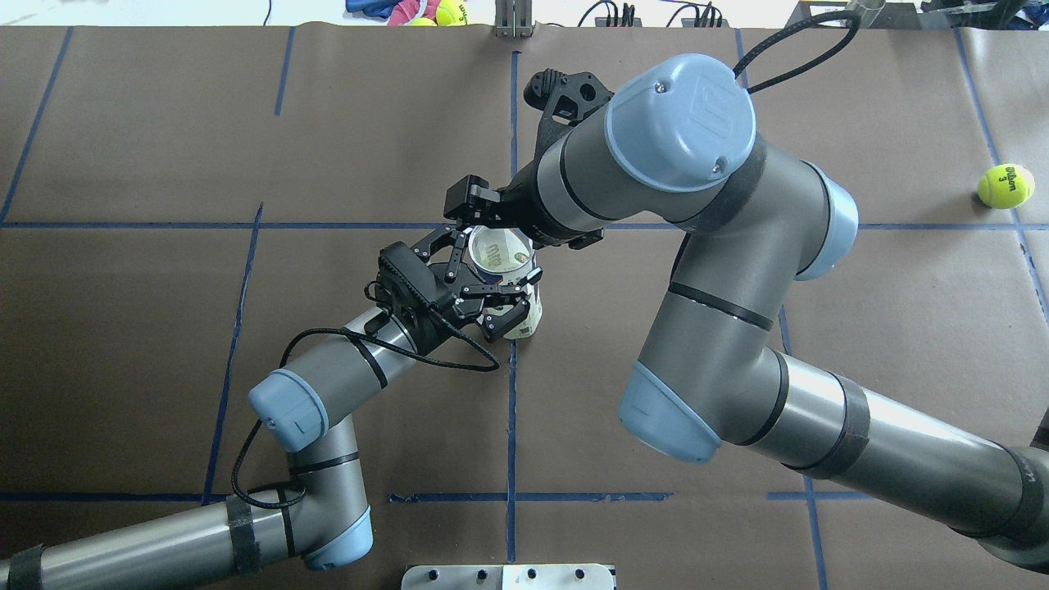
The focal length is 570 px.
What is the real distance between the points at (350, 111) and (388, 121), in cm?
6.9
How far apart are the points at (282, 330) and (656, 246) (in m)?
0.575
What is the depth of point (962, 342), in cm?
83.7
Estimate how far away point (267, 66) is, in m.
1.003
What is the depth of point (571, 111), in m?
0.474
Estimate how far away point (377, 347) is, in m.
0.559
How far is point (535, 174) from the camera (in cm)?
45.5
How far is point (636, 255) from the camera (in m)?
0.886
